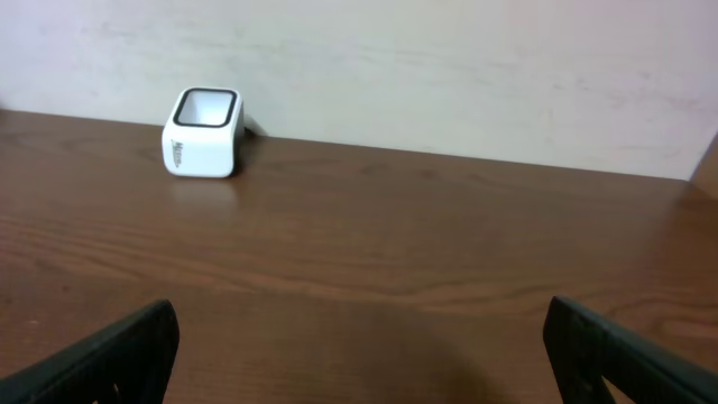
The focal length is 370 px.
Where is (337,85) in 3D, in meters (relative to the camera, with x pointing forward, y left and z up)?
(0.557, 0.028, 0.175)

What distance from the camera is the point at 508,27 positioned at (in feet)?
1.648

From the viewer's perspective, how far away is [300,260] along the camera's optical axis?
357 millimetres

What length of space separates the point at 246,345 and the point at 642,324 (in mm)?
338

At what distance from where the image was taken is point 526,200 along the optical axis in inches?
19.47

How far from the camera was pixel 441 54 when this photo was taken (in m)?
0.525

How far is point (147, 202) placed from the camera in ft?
1.387

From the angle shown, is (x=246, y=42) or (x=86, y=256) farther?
(x=246, y=42)

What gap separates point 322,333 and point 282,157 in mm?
322

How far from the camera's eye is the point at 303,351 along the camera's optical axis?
27.1cm

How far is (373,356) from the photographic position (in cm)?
27.3

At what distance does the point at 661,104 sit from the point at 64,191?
2.714ft

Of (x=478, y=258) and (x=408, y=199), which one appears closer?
(x=478, y=258)

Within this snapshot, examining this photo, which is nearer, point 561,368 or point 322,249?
point 561,368

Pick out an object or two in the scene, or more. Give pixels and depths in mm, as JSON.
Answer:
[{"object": "scanner", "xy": [202, 132], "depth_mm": 448}]

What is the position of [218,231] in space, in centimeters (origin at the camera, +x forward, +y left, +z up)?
(38.7, 14.7, -3.3)

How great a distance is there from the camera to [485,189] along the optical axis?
0.511 metres

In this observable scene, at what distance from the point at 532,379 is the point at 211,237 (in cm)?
31.5
